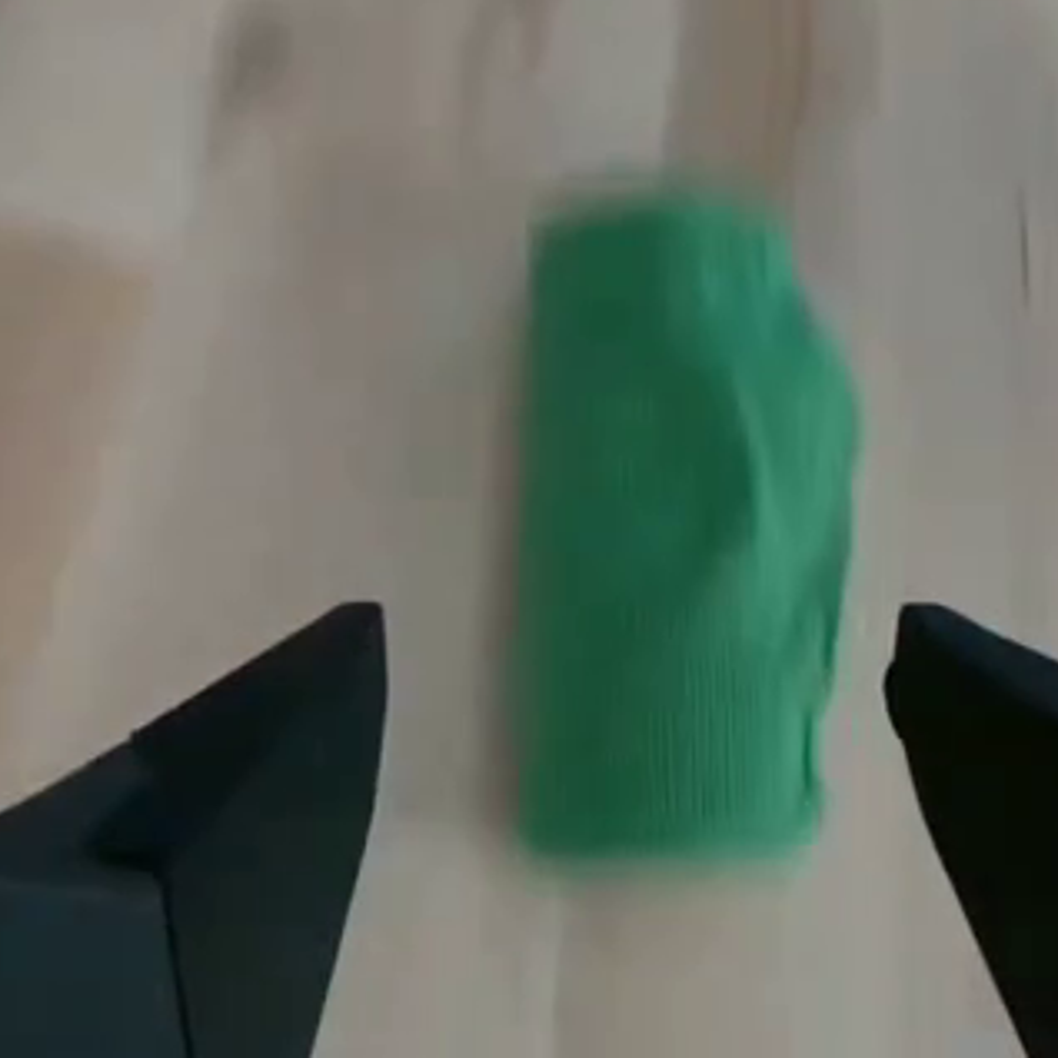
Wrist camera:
To fit around the roll at (683, 573), the fingers should spread 1.8 inches.
A ruler laid along the roll at (683, 573) would read about 3.7 inches.
